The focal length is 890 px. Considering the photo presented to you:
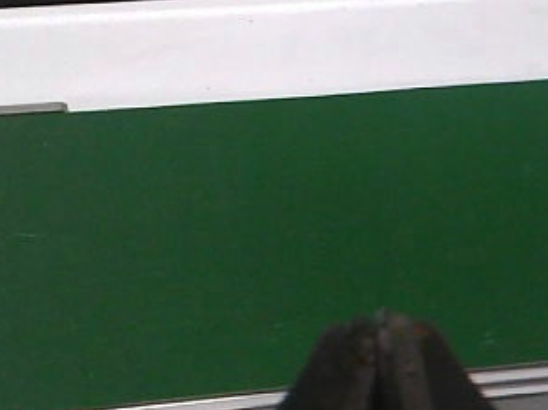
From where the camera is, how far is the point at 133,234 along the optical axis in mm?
373

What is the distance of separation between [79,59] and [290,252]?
9.25 inches

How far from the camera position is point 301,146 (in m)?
0.397

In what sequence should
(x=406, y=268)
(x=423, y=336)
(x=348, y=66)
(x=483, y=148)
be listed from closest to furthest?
(x=423, y=336)
(x=406, y=268)
(x=483, y=148)
(x=348, y=66)

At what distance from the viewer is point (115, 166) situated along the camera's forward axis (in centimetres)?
39.6

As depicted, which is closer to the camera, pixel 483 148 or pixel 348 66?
pixel 483 148

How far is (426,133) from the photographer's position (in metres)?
0.397

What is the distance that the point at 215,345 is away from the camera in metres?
0.338

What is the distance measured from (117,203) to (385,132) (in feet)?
0.394

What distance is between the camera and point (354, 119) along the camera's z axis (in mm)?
405

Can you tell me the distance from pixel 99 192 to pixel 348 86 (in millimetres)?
181

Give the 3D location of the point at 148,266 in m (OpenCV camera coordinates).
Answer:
(-0.049, 0.024, 0.363)

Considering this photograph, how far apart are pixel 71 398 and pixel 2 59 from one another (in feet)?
0.895

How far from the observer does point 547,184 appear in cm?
37.3

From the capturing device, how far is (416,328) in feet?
0.364

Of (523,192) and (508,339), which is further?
(523,192)

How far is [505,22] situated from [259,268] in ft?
0.889

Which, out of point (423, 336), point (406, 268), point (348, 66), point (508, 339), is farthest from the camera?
point (348, 66)

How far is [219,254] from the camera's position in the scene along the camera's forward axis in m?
0.364

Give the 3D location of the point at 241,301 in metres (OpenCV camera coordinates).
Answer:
(-0.012, 0.037, 0.349)

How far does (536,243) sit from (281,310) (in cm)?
10.7

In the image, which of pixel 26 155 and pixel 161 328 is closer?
pixel 161 328

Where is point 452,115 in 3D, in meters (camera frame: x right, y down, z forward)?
(0.082, -0.041, 0.403)
